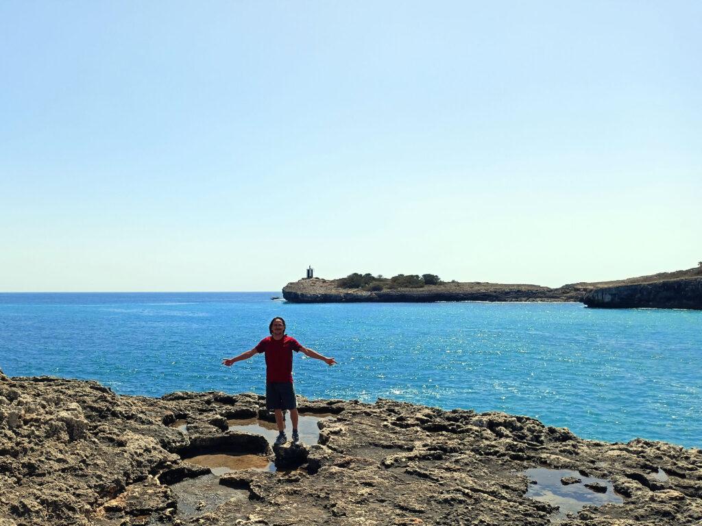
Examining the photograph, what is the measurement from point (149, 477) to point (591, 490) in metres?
8.04

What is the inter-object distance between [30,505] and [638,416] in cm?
2262

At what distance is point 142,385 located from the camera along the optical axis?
2633cm

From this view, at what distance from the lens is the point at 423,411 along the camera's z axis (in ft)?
44.3

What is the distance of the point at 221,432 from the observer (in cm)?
1125

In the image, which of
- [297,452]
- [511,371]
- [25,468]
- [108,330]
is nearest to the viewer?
[25,468]

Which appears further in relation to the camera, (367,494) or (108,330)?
(108,330)

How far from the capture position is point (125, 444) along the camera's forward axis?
935 cm

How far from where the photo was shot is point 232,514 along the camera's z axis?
7.14m

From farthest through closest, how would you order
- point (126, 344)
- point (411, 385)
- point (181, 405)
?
point (126, 344) → point (411, 385) → point (181, 405)

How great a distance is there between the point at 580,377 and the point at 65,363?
36.5 metres

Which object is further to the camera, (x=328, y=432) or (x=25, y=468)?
(x=328, y=432)

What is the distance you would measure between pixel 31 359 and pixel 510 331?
53677mm

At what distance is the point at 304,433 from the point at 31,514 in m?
6.06

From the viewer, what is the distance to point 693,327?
214ft

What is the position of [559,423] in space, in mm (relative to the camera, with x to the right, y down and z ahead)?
(8713, 6710, 19625)

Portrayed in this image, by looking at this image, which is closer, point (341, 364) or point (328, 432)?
point (328, 432)

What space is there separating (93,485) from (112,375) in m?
24.9

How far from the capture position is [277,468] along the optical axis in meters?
9.27

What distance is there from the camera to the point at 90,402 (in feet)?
36.0

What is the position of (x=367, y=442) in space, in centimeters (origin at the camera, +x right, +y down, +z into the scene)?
(38, 402, 1055)

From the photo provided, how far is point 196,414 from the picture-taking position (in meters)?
13.0

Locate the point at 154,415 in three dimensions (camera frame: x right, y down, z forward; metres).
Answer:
(-5.05, 3.92, 12.09)
